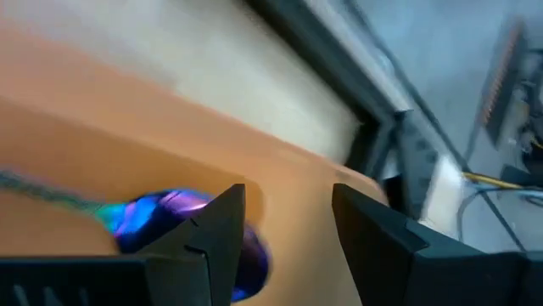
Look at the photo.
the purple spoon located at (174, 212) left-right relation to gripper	left
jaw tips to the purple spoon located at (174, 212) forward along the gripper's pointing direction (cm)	1
